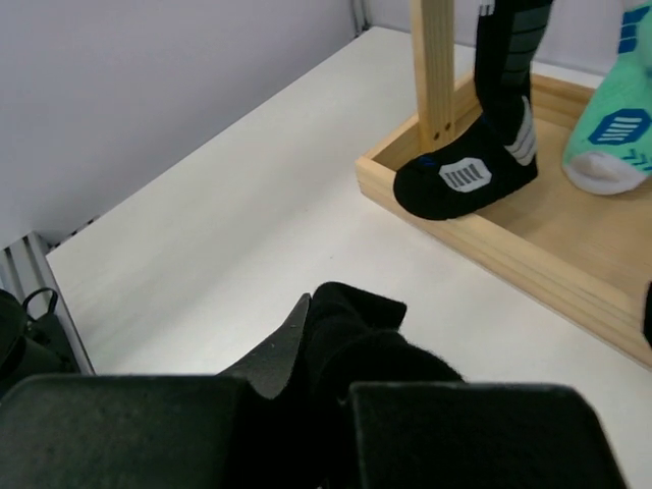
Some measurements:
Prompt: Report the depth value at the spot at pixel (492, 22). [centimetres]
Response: 29.0

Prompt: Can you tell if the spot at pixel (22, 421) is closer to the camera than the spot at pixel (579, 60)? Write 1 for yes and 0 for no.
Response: 1

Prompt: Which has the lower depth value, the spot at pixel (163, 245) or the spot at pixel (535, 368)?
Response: spot at pixel (535, 368)

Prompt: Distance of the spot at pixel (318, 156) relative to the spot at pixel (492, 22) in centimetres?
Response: 30.8

